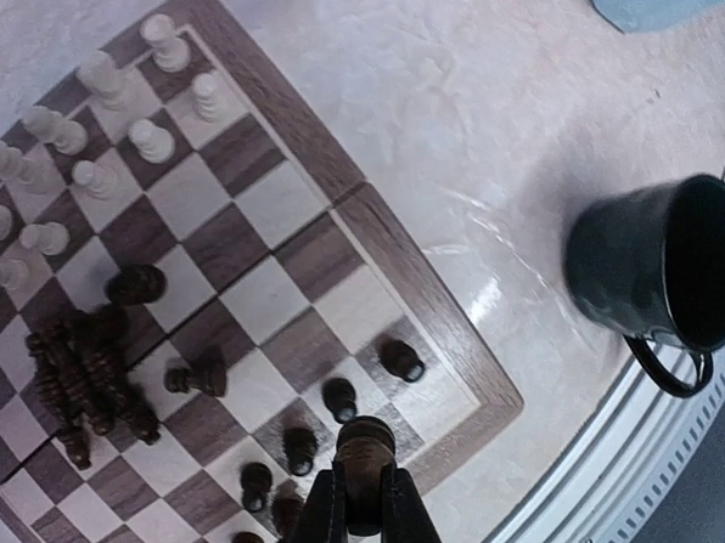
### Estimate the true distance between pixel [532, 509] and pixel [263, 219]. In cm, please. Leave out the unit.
24.3

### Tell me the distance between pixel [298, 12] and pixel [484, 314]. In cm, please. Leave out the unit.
20.1

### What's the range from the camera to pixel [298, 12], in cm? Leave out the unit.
21.3

